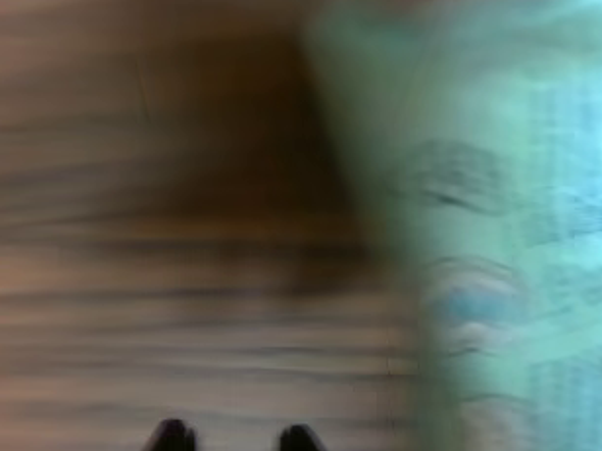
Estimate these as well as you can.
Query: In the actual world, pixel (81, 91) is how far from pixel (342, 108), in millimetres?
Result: Approximately 44 mm.
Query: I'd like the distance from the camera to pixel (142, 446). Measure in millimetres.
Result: 126 mm, roughly.
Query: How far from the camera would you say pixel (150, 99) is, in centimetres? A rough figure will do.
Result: Around 11 cm.
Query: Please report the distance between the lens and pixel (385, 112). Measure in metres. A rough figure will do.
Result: Roughly 0.11 m from the viewpoint.
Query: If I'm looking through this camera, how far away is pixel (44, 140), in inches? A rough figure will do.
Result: Approximately 4 in.
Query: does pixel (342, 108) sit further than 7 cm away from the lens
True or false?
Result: True
